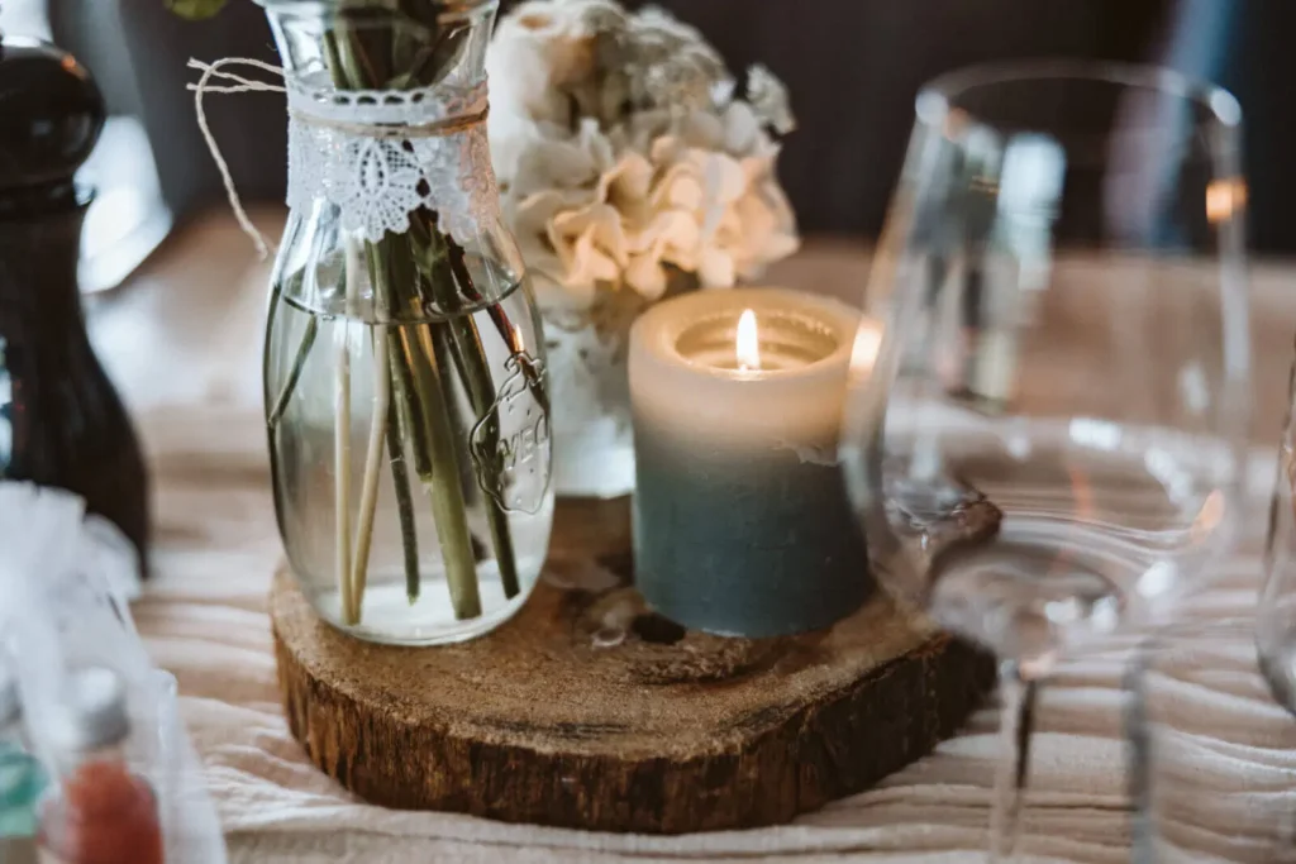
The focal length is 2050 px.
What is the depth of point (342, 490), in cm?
55.8
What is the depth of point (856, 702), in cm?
55.8
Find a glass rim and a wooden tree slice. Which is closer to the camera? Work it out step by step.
Glass rim: at (1072, 71), depth ~ 50.0 cm
Wooden tree slice: at (618, 706), depth ~ 55.4 cm
Compare the depths: 50.0 < 55.4
Closer: glass rim
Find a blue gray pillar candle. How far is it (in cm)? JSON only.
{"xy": [746, 463], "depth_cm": 56.7}
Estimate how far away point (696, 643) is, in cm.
58.0
